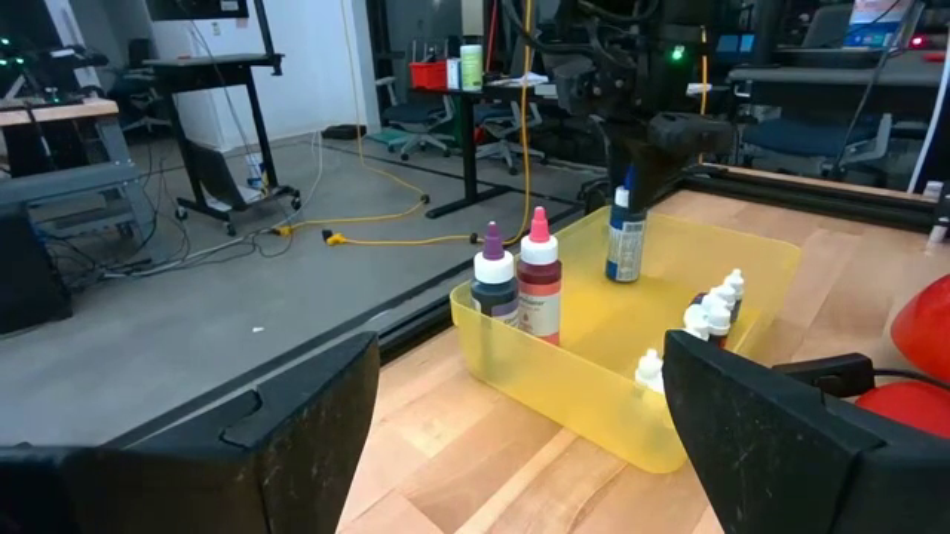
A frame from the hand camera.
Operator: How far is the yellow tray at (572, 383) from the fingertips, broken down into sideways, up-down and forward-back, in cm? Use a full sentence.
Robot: Using the gripper's own axes, the move from the fingertips to the yellow tray at (572, 383) is 4.8 cm right, 11.4 cm down and 16.4 cm forward.
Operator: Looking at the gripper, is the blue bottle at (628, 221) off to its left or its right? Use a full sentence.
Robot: To bring the tool in line with the blue bottle at (628, 221), nudge it right.
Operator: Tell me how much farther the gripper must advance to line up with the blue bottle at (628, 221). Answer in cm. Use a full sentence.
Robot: In the gripper's forward direction, the gap from the tips to the blue bottle at (628, 221) measures 35.6 cm.
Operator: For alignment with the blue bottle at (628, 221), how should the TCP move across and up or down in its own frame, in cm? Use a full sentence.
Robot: The in-plane displacement from the gripper axis to the blue bottle at (628, 221) amounts to 13.3 cm right and 5.7 cm down.
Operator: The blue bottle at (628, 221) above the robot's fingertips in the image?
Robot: Yes.
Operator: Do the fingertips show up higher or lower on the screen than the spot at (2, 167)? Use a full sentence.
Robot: In the photo, the fingertips appear lower than the spot at (2, 167).
